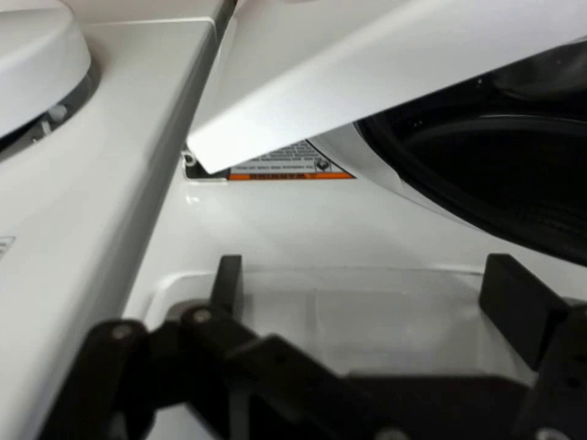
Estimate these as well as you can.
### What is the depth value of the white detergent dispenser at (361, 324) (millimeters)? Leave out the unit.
164

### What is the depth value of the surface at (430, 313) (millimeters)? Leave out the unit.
168

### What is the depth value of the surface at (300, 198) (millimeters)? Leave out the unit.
227

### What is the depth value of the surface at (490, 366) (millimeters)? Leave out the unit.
151

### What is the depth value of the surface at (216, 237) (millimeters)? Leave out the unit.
203

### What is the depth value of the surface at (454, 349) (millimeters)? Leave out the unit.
156

